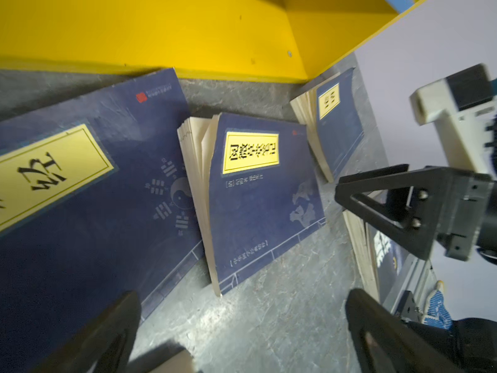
Between the claim that the yellow label at (0,191) is further left than the navy book at (323,106) and the claim that the navy book at (323,106) is further left than the yellow label at (0,191), which is mistaken, the second claim or the first claim? Answer in JSON.
=> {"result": "the second claim"}
Which way, right or left in the image, would the navy book at (323,106) be shoved if the yellow label at (0,191) were pushed straight into it? Answer in JSON.
=> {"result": "right"}
Does the navy book at (323,106) miss out on being the more distant of it and the yellow label at (0,191) from the lens? Answer in JSON.
=> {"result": "no"}
